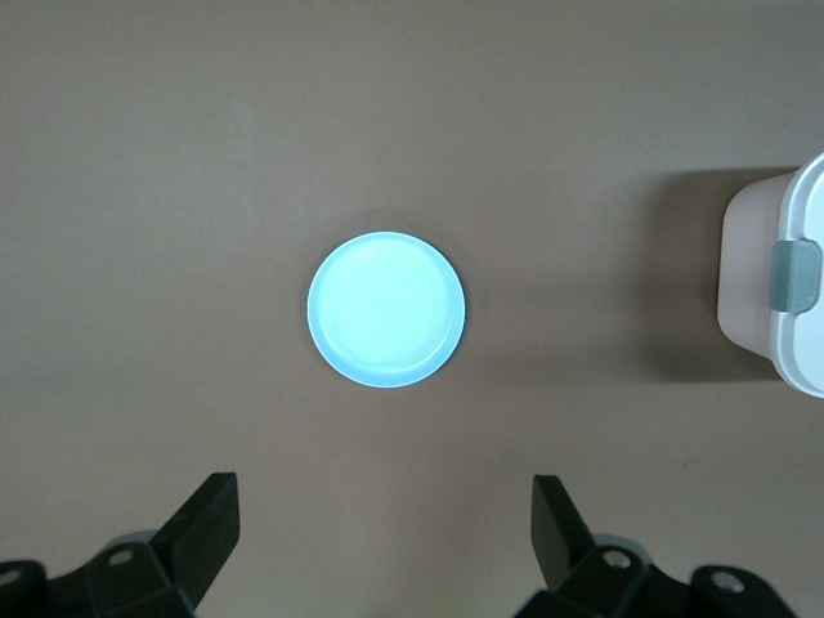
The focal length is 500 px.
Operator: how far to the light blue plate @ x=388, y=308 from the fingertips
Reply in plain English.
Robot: Measured at the fingertips, my distance to the light blue plate @ x=388, y=308 is 445 millimetres.
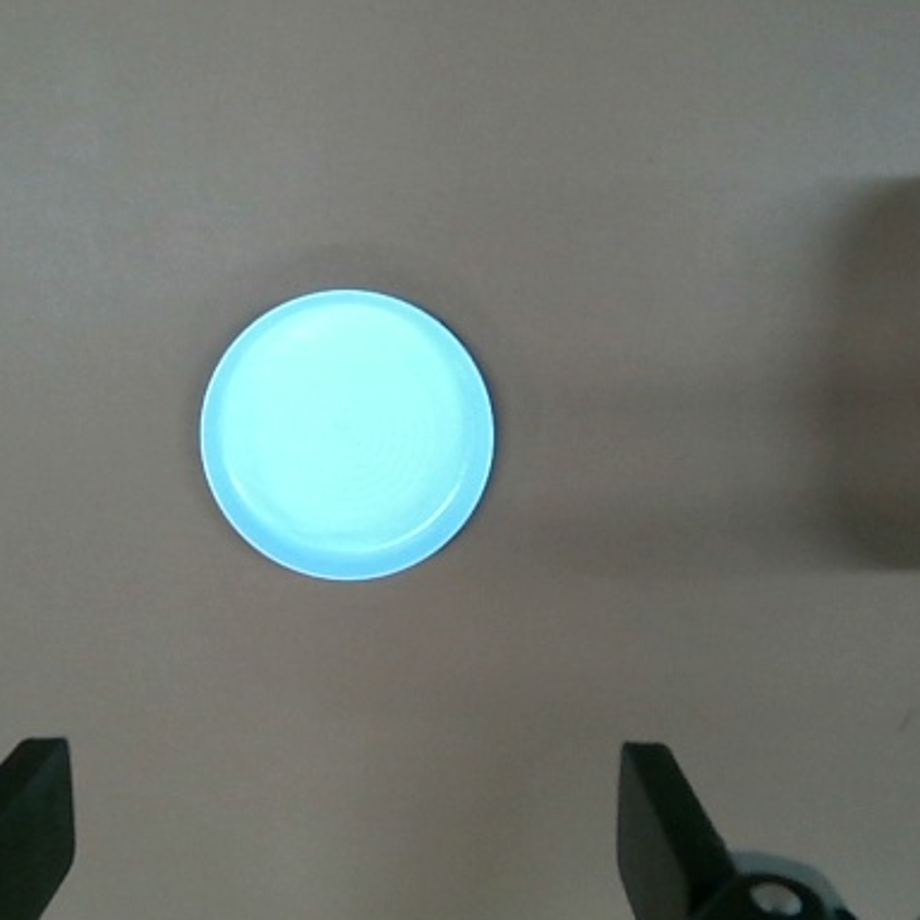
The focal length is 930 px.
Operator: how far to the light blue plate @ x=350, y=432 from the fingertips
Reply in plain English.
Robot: Measured at the fingertips, my distance to the light blue plate @ x=350, y=432 is 445 millimetres.
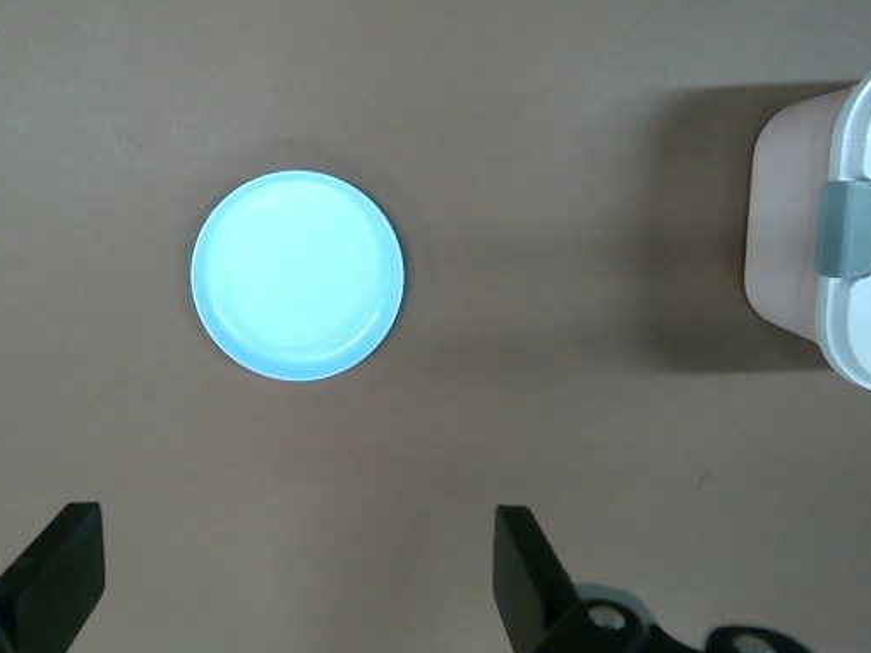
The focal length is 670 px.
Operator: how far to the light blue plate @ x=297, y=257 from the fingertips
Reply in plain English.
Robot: Measured at the fingertips, my distance to the light blue plate @ x=297, y=257 is 440 millimetres.
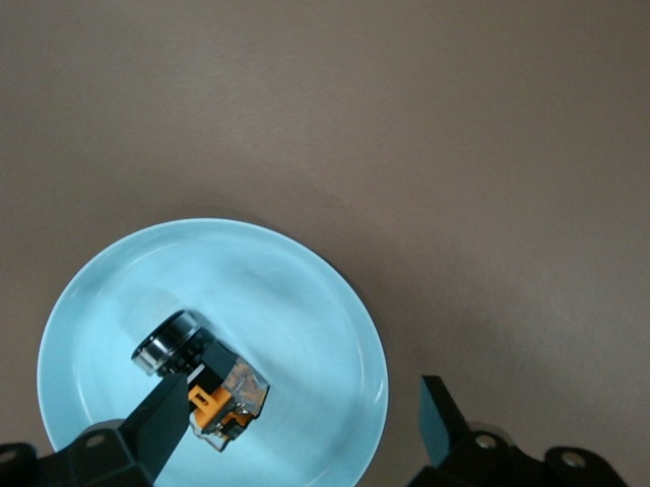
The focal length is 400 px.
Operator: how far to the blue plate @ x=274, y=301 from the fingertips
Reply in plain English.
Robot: Measured at the fingertips, my distance to the blue plate @ x=274, y=301 is 66 millimetres.
